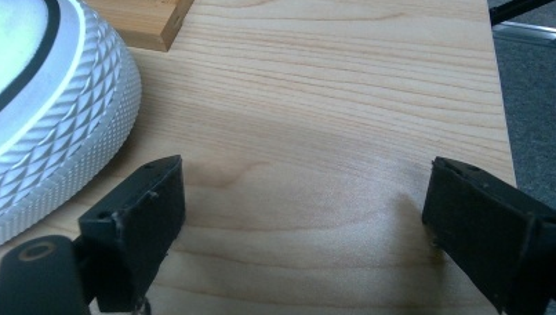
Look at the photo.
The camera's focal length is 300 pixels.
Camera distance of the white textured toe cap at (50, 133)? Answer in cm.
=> 7.6
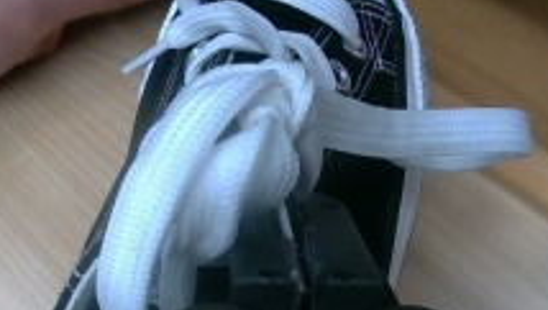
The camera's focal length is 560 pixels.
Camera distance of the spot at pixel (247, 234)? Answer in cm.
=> 9.5
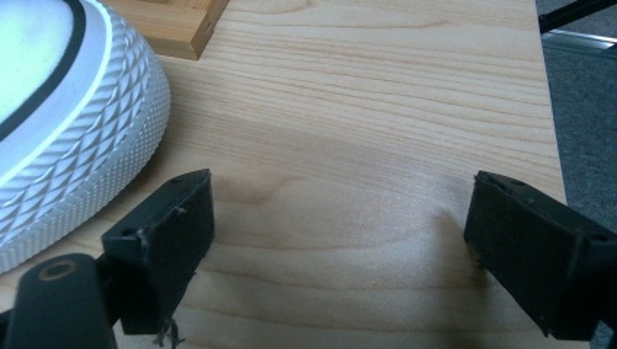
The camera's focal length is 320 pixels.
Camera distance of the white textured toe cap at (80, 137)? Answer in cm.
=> 7.7
